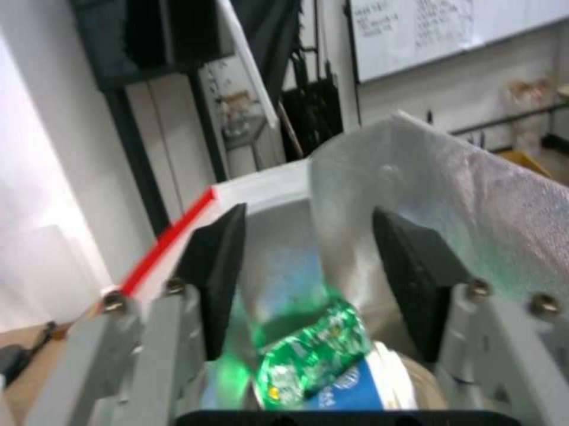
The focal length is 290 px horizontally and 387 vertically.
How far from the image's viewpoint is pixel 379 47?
213.3 cm

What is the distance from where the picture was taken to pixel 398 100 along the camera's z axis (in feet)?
8.33

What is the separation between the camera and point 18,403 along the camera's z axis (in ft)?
1.97

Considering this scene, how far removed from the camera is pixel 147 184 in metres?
0.81

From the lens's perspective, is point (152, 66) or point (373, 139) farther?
point (152, 66)

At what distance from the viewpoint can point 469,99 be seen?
251.5 centimetres

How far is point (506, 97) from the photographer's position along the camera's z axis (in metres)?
2.49

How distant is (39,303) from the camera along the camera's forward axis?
79.6cm

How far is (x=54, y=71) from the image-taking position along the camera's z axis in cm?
65.9

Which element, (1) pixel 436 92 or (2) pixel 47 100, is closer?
(2) pixel 47 100

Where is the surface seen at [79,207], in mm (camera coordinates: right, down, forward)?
(-497, -15, 689)

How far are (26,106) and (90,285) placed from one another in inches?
13.22

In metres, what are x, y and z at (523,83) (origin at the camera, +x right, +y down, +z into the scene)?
(2.040, -0.851, 2.431)

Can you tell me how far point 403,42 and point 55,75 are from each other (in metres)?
2.15

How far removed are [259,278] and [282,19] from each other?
966 millimetres

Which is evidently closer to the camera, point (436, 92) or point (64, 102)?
point (64, 102)

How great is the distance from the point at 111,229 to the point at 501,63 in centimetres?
297.1
